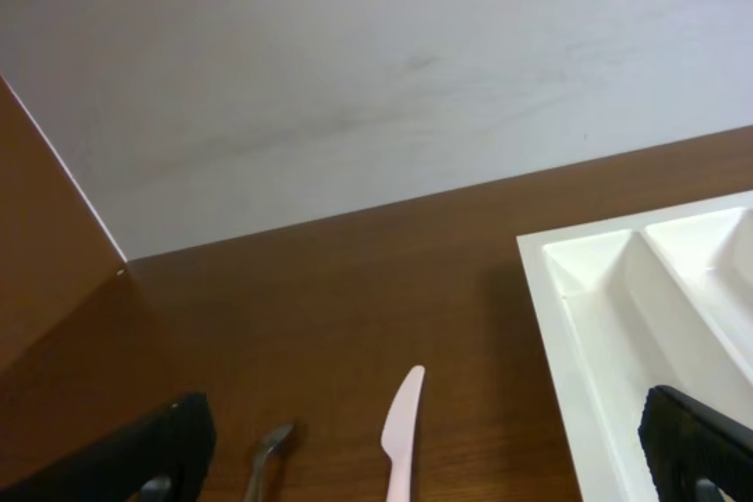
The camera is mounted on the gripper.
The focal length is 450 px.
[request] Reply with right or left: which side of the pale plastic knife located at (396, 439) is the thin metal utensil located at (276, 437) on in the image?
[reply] Left
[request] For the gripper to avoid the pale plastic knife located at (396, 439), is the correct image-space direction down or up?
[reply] Up
